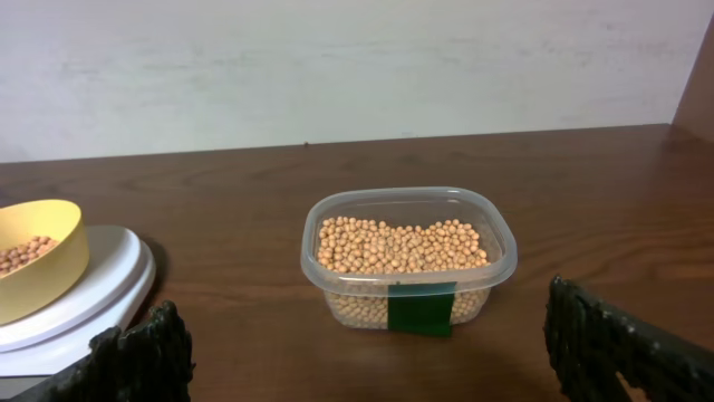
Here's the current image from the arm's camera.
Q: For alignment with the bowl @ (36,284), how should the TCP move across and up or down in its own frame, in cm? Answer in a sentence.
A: To line the gripper up with the bowl @ (36,284) in its own frame, it should move 23.2 centimeters to the left and 9.3 centimeters down.
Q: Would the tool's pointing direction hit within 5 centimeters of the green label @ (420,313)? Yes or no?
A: no
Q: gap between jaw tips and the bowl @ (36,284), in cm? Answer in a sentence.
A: Measured from the fingertips, the bowl @ (36,284) is 28.6 centimeters away.
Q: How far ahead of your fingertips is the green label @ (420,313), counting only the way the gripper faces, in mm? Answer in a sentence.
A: Ignoring sideways offset, the green label @ (420,313) is ahead of the fingertips along the approach axis by 134 millimeters.
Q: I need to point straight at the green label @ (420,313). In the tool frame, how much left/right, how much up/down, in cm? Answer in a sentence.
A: Aligning the claw with the green label @ (420,313) in the gripper's own frame takes 4.8 centimeters to the right and 11.4 centimeters down.
